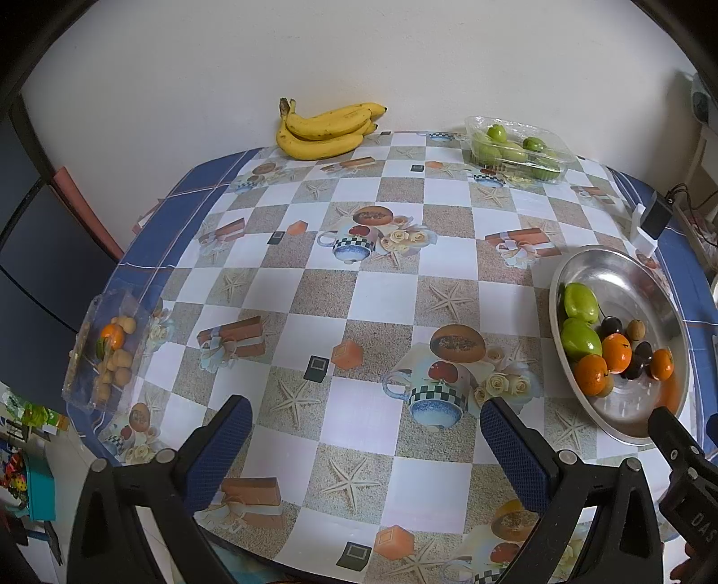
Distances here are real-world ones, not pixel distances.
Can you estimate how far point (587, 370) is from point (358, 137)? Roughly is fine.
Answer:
502 mm
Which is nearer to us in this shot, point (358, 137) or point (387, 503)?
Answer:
Point (387, 503)
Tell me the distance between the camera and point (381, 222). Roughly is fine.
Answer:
344 mm
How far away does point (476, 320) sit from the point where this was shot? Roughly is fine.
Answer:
259 mm
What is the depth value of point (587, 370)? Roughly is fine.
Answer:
176 mm
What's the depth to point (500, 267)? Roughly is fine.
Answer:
284 mm
